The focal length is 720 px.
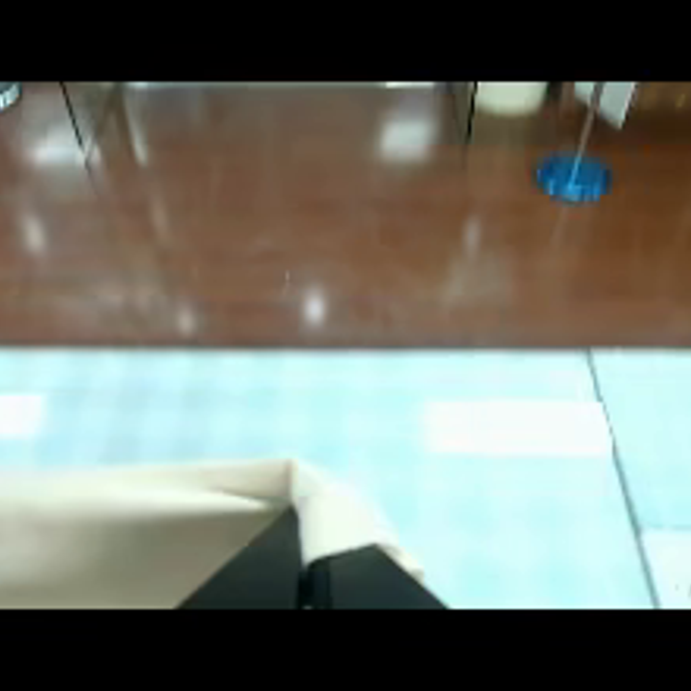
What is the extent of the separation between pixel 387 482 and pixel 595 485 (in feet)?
0.70

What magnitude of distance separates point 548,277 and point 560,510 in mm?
352

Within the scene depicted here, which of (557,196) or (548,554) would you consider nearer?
(548,554)

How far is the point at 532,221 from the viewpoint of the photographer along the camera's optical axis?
1.06 m

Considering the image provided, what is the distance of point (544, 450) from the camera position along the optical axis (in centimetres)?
79.3

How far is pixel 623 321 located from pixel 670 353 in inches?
2.65

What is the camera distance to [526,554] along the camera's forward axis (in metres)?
0.71

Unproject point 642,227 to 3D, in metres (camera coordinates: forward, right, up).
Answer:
(1.051, 0.415, 0.164)

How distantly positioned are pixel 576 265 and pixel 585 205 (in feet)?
0.44

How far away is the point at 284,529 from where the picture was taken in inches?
6.82

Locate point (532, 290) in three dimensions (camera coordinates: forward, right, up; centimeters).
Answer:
(96.1, 24.3, 7.1)

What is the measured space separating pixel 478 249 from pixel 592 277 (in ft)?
0.50

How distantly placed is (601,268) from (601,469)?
32.6cm

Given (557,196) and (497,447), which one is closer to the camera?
(497,447)

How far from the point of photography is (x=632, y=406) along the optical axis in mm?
833

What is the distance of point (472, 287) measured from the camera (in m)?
0.97

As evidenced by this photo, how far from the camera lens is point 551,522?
2.404 feet

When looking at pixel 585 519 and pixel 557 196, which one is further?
pixel 557 196

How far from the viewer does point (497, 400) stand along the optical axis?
839 mm

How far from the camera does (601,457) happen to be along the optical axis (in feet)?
2.58

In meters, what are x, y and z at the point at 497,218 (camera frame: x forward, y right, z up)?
(1.064, 0.218, 0.183)
